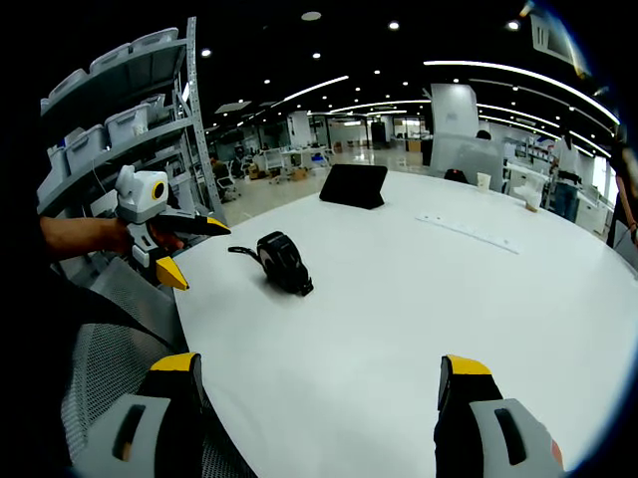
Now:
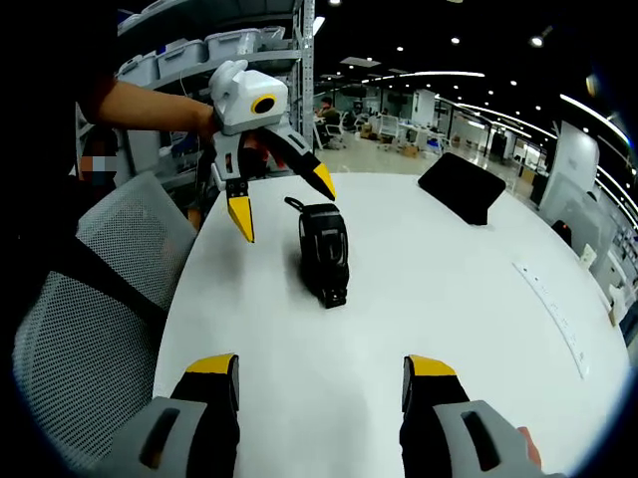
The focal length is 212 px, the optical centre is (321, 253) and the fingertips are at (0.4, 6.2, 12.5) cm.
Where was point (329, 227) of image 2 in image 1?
[283, 243]
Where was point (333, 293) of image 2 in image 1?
[303, 284]
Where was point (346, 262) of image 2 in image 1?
[301, 262]
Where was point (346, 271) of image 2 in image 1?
[304, 267]
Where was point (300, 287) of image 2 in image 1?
[277, 293]
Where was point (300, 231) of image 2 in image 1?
[261, 258]
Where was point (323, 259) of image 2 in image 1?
[288, 265]
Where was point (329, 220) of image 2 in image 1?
[281, 240]
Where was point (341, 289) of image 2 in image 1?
[306, 278]
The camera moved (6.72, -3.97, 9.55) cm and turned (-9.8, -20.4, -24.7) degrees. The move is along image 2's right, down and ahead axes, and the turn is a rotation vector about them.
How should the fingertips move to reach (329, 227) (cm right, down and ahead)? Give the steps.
Same point in image 1: (283, 243)
Lens distortion: small
Corrected for the turn = (283, 243) rotated by (9.8, 20.4, 24.7) degrees = (373, 208)
Disparity in x = 373 − 329 = 44 px
Pixels from centre = 373 − 321 = 52 px
Depth = (focal length × move right − pixels from centre × move ahead) / disparity = (212 × 6.72 − 52 × 9.55) / 44 = (1424.64 − 496.6) / 44 = 928.04 / 44 = 21.1 cm
Right of the camera = (x − centre x) × depth / focal length = (329 − 321) × 21.1 / 212 = 0.8 cm
Down from the camera = (y − centre y) × depth / focal length = (227 − 253) × 21.1 / 212 = -2.6 cm
From the fingertips = (right, down, depth) − fingertips = (0.8, -2.6, 21.1) − (0.4, 6.2, 12.5) = (0.4, -8.8, 8.6) cm
Between the fingers? no
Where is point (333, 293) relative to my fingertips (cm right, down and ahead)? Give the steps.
Same point in image 1: (303, 284)
Lens distortion: small
Corrected for the turn = (303, 284) rotated by (9.8, 20.4, 24.7) degrees = (374, 255)
Disparity in x = 374 − 333 = 41 px
Pixels from centre = 374 − 321 = 53 px
Depth = (focal length × move right − pixels from centre × move ahead) / disparity = (212 × 6.72 − 53 × 9.55) / 41 = (1424.64 − 506.15) / 41 = 918.49 / 41 = 22.4 cm
Right of the camera = (x − centre x) × depth / focal length = (333 − 321) × 22.4 / 212 = 1.3 cm
Down from the camera = (y − centre y) × depth / focal length = (293 − 253) × 22.4 / 212 = 4.2 cm
From the fingertips = (right, down, depth) − fingertips = (1.3, 4.2, 22.4) − (0.4, 6.2, 12.5) = (0.9, -2.0, 9.9) cm
Between the fingers? no
